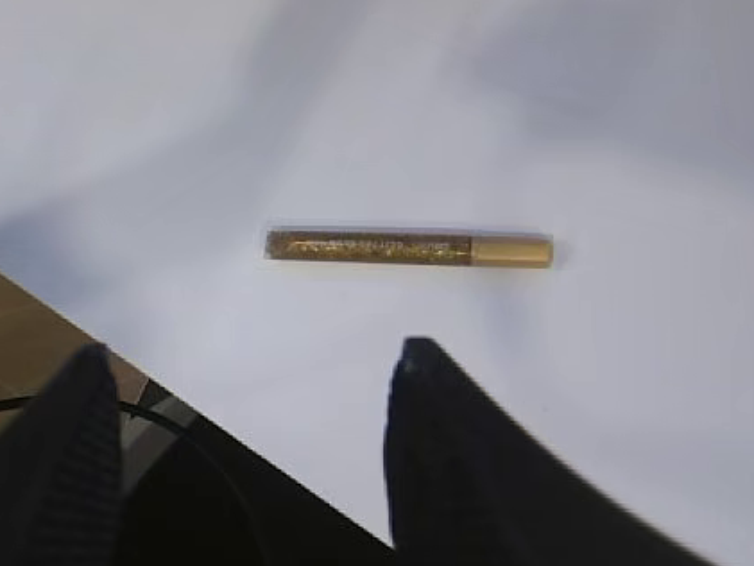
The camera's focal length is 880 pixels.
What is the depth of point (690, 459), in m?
0.36
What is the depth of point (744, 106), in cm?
36.3
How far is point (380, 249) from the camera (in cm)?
40.1
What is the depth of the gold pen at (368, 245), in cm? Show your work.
Actual size: about 13.1 cm
Edges: (265, 243), (554, 250)
Size in pixels = sqrt((554 - 265)^2 + (250 - 243)^2) = 289 px
Distance from the camera = focal length * actual size / size in pixels = 880 * 13.1 / 289 = 39.9 cm
